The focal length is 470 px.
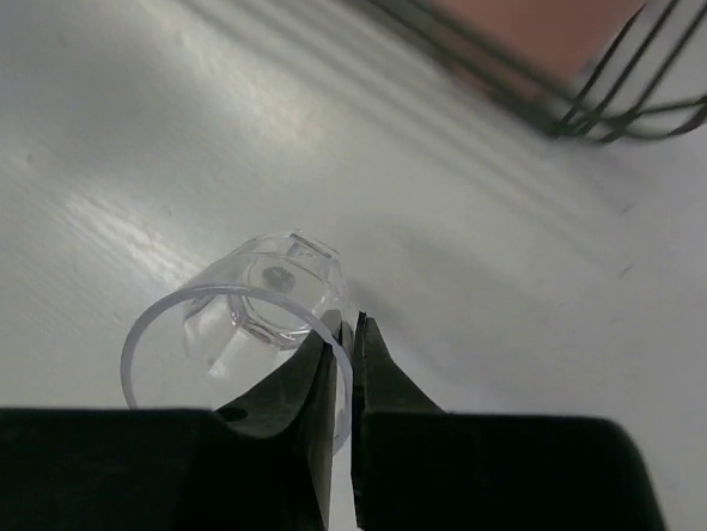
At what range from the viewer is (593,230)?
0.909ft

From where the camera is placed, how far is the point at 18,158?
27.2cm

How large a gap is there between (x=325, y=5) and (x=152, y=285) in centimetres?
19.0

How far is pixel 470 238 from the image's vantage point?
277 mm

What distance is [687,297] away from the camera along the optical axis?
0.279 m

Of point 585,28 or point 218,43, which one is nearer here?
point 585,28

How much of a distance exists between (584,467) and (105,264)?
293 millimetres

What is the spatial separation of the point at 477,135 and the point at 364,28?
0.090 meters

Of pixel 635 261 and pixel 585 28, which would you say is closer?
pixel 585 28

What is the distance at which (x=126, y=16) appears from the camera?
269 millimetres

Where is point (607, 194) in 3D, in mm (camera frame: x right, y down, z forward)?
(152, -43, 276)

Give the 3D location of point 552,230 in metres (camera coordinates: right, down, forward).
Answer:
(0.118, -0.021, 0.277)

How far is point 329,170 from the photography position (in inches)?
10.79

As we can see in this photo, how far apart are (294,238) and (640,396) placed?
23.2 centimetres

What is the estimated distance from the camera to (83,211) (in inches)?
10.79

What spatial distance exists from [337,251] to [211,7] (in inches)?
6.17

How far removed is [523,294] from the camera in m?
0.279

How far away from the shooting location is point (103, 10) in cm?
26.9

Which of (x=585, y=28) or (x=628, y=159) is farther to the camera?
(x=628, y=159)

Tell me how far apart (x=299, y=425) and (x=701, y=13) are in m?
0.341

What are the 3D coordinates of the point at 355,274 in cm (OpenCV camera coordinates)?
(0.1, 0.5, 27.7)
